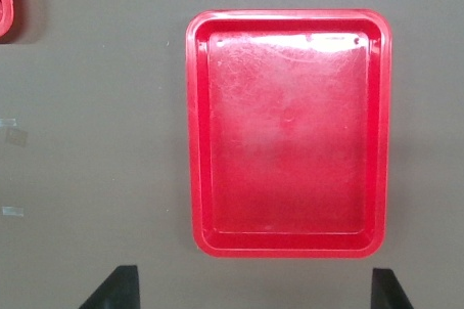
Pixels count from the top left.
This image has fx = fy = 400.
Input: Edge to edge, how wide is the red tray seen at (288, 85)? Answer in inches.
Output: 10.3 in
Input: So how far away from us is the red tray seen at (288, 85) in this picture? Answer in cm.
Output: 54.1 cm
